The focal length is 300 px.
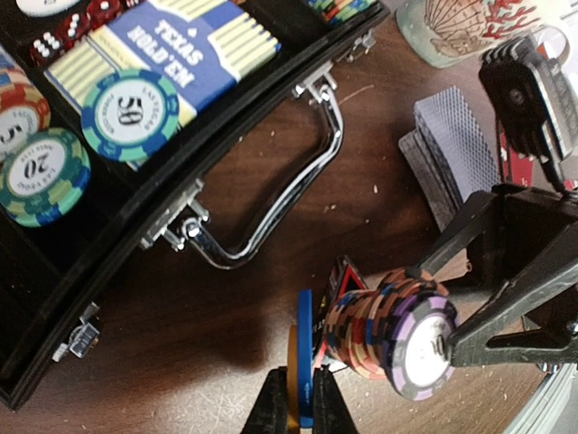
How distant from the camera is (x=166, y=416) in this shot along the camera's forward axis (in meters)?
0.115

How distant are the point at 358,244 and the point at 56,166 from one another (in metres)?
0.154

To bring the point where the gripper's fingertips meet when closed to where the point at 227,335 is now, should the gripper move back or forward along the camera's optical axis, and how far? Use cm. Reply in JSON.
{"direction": "forward", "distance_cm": 4.0}

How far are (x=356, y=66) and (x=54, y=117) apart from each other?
0.604ft

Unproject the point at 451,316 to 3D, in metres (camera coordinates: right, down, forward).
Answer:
(0.058, 0.034, 0.102)

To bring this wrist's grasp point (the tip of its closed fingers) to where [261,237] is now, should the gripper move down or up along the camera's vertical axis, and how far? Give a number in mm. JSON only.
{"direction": "up", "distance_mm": 47}

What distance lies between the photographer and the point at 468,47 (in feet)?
0.645

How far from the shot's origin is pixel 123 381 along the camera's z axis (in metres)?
0.109

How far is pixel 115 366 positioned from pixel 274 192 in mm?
114

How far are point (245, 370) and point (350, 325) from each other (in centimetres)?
5.7

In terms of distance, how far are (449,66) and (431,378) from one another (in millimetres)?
285

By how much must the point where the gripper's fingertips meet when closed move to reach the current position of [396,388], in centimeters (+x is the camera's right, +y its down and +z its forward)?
(3.3, 0.3, -0.4)

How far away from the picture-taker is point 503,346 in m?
0.096

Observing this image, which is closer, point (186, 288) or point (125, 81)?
point (125, 81)

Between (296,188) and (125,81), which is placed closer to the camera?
(125,81)

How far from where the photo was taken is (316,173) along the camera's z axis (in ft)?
0.511

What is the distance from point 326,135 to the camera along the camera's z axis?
16.1 cm

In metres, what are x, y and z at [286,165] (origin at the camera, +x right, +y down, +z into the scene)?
(-0.006, -0.031, 0.157)

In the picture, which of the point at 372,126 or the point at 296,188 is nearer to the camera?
the point at 296,188

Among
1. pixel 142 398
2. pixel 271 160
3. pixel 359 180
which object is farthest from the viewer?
pixel 359 180

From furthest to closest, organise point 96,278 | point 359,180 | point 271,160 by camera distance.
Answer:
point 359,180 > point 271,160 > point 96,278

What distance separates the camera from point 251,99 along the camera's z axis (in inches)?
4.30

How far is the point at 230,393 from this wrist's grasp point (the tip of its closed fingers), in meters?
0.057

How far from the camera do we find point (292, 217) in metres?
0.155

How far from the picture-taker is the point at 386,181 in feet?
0.612

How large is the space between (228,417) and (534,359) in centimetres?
14.4

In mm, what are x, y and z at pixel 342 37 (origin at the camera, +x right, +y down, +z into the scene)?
(25, -104, 145)
